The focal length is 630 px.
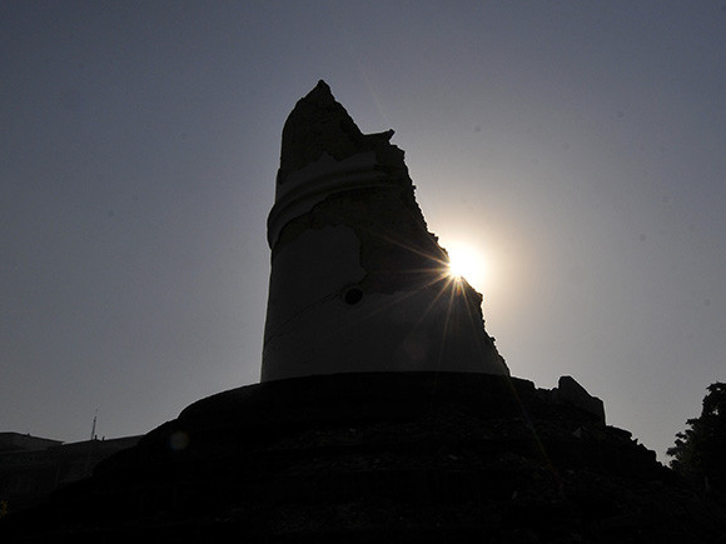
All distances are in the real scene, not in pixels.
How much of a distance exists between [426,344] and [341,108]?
178 inches

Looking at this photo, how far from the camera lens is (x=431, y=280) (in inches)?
356

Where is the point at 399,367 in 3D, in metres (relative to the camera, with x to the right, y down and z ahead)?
(0.49, 1.25, 8.27)

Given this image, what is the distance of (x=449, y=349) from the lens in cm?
856

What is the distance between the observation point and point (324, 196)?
9860mm

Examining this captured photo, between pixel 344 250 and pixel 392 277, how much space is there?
2.74 ft

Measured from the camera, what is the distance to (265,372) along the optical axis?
9254mm

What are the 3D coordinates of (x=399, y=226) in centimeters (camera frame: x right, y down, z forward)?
(55, -66, 936)

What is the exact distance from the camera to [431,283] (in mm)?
9020

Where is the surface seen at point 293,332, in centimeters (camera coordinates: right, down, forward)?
(-96, 85, 909)

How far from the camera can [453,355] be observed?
28.0ft

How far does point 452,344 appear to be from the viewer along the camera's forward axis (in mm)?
8611

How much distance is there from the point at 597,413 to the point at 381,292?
12.1 feet

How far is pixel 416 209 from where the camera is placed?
9812mm

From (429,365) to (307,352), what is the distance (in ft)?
5.58

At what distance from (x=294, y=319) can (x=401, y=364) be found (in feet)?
5.87

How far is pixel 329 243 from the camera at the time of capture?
943 centimetres

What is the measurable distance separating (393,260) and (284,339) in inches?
74.8
